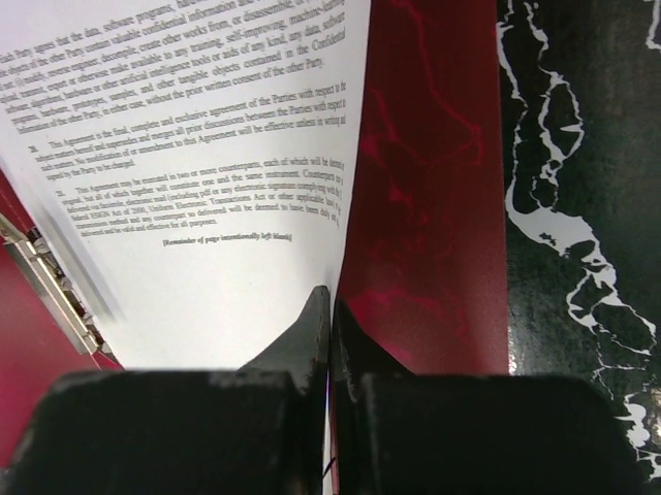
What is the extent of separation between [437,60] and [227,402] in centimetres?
12.0

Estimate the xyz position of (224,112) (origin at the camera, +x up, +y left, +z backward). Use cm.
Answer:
(5.1, 4.1, -14.9)

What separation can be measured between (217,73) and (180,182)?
4.9 centimetres

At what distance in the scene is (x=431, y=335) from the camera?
0.178 meters

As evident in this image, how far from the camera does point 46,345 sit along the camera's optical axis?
272 mm

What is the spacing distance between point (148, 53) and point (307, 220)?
0.084 m

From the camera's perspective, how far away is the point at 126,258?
0.201m

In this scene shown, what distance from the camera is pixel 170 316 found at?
216 millimetres

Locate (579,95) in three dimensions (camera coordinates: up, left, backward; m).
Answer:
(0.046, -0.072, -0.117)

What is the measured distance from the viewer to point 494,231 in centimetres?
14.6

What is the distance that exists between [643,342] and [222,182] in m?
0.176

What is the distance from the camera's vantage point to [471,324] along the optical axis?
0.170m

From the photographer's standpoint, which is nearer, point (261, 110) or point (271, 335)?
point (261, 110)

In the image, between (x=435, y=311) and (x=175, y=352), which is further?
(x=175, y=352)

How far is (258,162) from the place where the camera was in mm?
156

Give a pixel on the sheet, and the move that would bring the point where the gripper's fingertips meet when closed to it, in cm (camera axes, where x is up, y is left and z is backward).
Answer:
(207, 156), offset (5.7, 4.9, -1.1)

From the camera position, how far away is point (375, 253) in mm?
163
